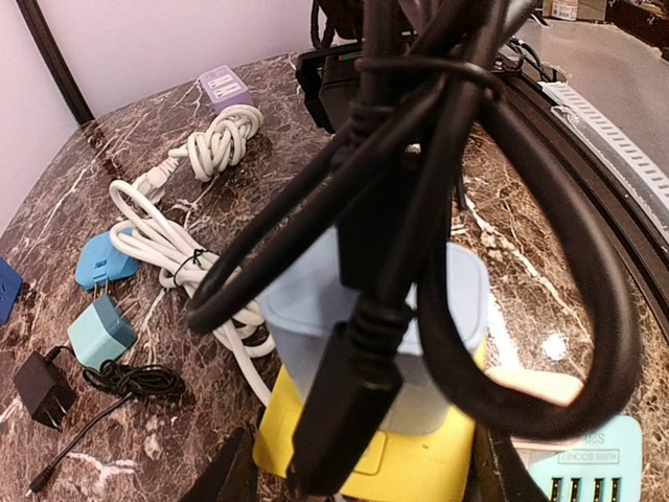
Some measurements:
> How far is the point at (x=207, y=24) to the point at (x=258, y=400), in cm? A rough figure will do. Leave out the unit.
68
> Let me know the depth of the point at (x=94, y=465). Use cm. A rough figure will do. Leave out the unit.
17
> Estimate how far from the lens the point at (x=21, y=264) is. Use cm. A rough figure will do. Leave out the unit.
33
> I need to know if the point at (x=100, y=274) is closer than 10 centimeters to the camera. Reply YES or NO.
NO.
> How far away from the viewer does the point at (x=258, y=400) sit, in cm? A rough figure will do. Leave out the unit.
19
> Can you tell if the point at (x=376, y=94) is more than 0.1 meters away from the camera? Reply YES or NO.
NO.
